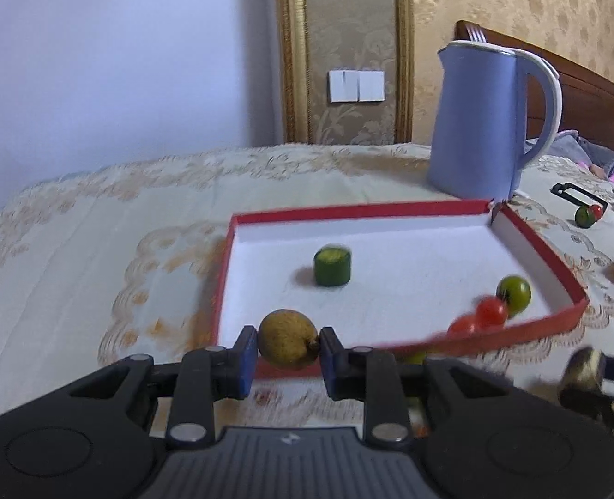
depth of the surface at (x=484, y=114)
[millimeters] 405 millimeters
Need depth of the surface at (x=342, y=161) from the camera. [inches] 23.7 inches
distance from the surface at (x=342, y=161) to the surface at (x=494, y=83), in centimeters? 30.2 centimeters
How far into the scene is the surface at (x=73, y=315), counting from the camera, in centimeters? 26.9 centimeters
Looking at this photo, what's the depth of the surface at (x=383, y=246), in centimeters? 35.7 centimeters
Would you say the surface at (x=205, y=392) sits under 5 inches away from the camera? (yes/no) yes
